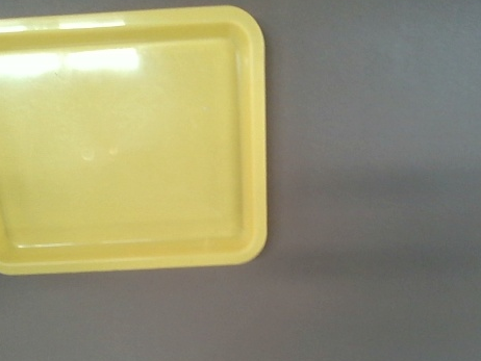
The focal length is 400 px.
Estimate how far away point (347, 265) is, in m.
0.49
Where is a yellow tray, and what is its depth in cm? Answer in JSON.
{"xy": [104, 131], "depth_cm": 44.3}
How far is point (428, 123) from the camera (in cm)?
43.7
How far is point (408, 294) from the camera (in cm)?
50.6
